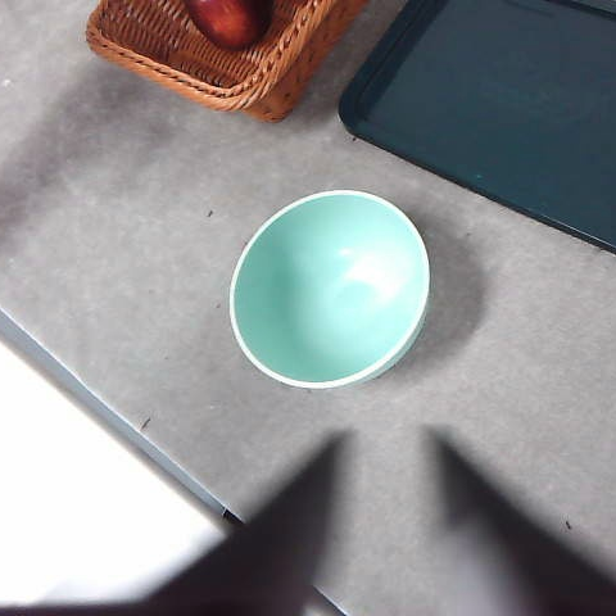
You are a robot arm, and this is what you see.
Q: L/R offset to the basket located at (276, 80) from the tips? Tell me briefly.
A: About 7.2 centimetres left, I think.
Q: In the picture from the camera on the wrist, what's the up/down difference between the basket located at (276, 80) and the gripper's direction line? Tell me briefly.
A: Just 7.3 centimetres up.
Q: How deep is the basket located at (276, 80) relative to the fingertips, in the gripper's pointing direction? Tell me briefly.
A: 31.1 centimetres.
Q: Horizontal alignment with the teal bowl located at (330, 289) requires moving which way, left or right? Tell me briefly.
A: Pretty sure it's left.
